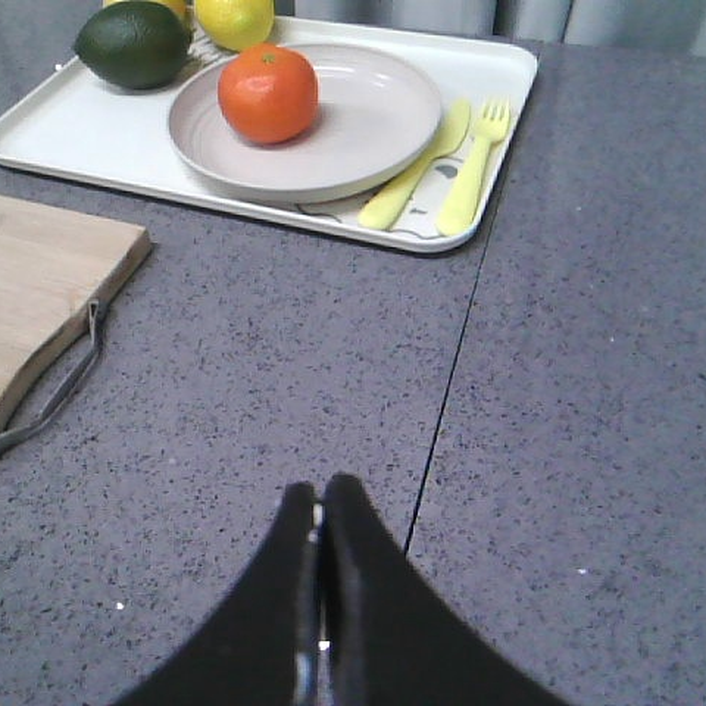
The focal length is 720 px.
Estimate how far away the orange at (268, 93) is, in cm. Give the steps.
Real size ~ 6.8 cm
Endpoints: (268, 44), (268, 143)
Size in pixels = 143 - 44 = 99 px
Depth = focal length * real size / size in pixels = 720 * 6.8 / 99 = 49.5 cm
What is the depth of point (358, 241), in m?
0.466
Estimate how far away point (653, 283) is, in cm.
42.8
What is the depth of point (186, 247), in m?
0.471
